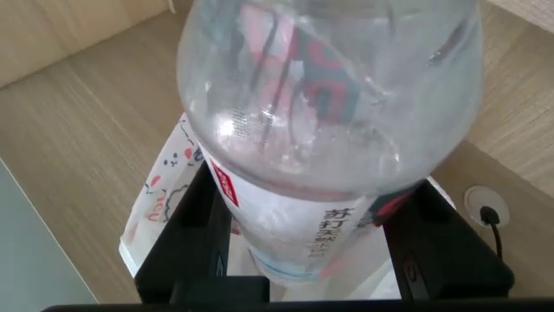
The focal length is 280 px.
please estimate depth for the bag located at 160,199 Estimated at 25.2 cm.
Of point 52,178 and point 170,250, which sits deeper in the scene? Point 52,178, it's more distant.
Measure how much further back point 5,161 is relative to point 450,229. My estimate is 27.7 cm.
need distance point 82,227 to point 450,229 I get 37.0 cm.
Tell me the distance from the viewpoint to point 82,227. That's 32.1 cm.
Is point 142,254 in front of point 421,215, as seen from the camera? no
